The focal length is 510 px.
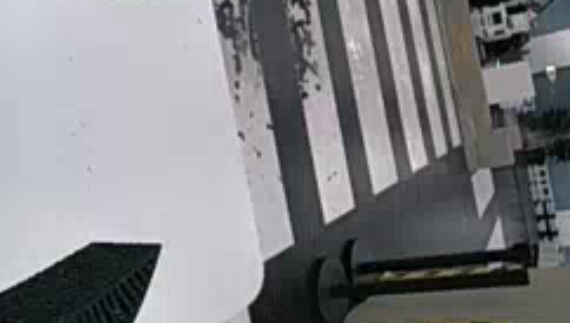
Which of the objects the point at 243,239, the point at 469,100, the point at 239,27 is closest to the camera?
the point at 243,239

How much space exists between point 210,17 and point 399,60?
147.05 inches

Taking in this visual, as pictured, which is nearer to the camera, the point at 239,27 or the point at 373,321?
the point at 239,27

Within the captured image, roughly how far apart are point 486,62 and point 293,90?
24.238 ft

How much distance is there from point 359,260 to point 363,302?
0.218 metres

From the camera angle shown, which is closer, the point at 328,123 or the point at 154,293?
the point at 154,293

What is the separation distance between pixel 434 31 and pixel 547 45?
29.464ft

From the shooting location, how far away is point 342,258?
2631 millimetres

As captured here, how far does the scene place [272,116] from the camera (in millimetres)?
2203

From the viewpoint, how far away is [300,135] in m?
2.414

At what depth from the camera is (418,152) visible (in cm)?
418.4

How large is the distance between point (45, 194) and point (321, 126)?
2285mm

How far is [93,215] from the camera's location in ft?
1.399

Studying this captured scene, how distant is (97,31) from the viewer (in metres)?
0.452

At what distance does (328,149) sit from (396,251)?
3.595ft

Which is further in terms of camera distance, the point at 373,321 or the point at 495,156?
the point at 495,156

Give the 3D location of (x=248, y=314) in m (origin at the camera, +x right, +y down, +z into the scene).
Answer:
(-0.122, 0.536, 1.881)

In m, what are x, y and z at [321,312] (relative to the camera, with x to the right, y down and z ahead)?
(0.167, 0.655, 2.295)

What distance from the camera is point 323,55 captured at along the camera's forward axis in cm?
279.4

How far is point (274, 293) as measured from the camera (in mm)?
2048

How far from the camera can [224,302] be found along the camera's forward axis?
552 mm

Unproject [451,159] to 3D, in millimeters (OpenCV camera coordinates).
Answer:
(1797, -25, 5393)

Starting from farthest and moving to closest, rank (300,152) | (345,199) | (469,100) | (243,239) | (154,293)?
(469,100), (345,199), (300,152), (243,239), (154,293)
